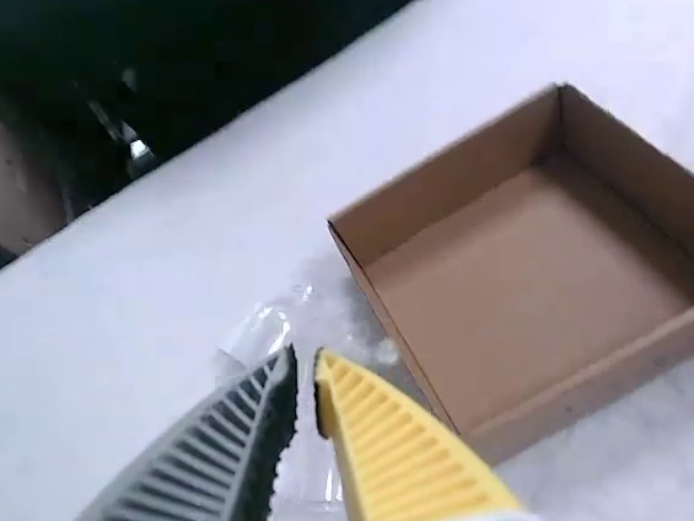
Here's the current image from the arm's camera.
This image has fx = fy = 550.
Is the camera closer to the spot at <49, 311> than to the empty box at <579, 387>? no
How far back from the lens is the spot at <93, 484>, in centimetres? 34.1 centimetres
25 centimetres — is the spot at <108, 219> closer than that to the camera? no
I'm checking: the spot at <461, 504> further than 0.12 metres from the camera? no
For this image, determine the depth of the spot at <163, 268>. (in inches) 16.7 inches
